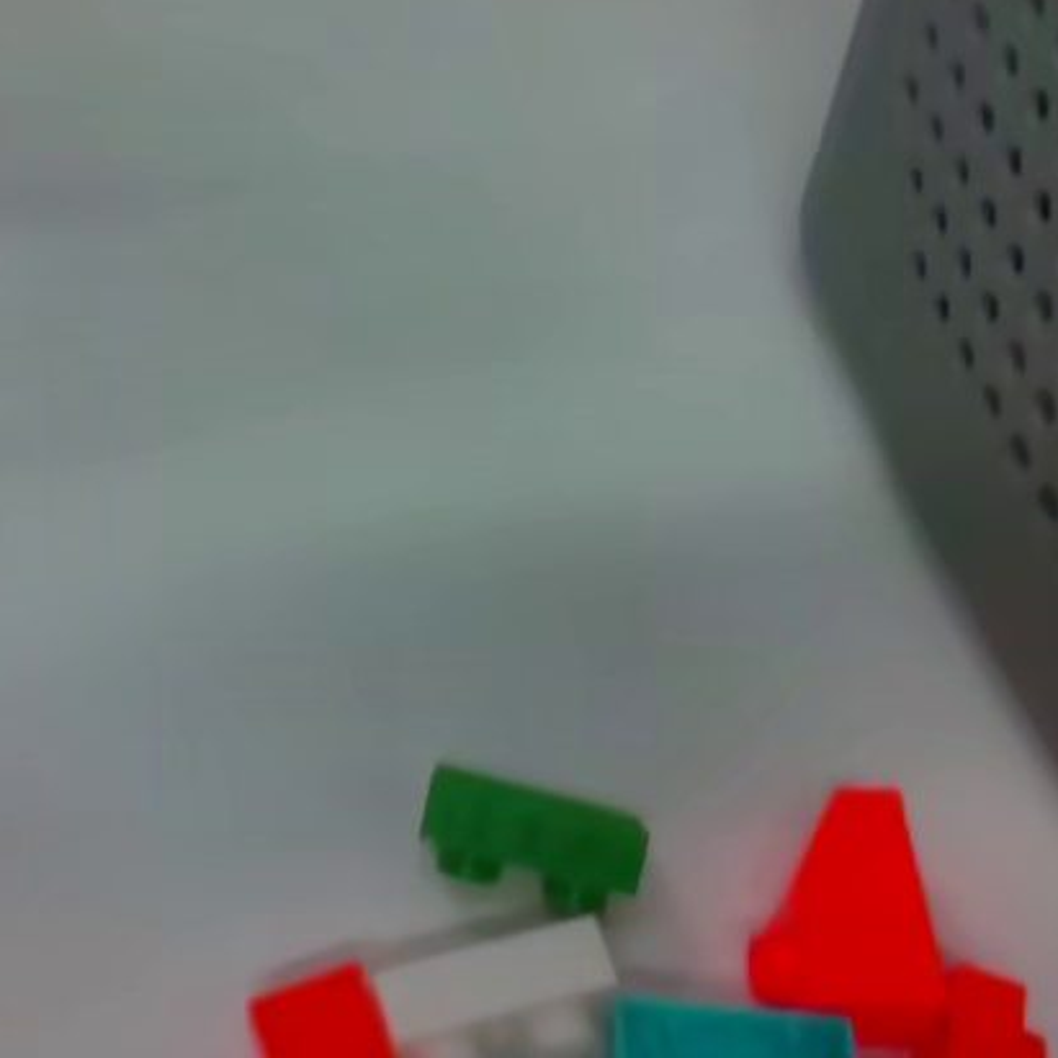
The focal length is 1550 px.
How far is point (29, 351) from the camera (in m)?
0.296
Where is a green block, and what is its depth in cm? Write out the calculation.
Pixel: (534, 835)
Endpoints: (422, 814), (643, 877)
Size in pixels = √((643 - 422)² + (877 - 814)²) = 230 px
True size ≈ 3.2 cm
Distance from the camera = focal length · true size / size in pixels = 1550 · 3.2 / 230 = 21.6 cm
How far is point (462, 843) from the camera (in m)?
0.224
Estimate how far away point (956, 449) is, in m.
0.252
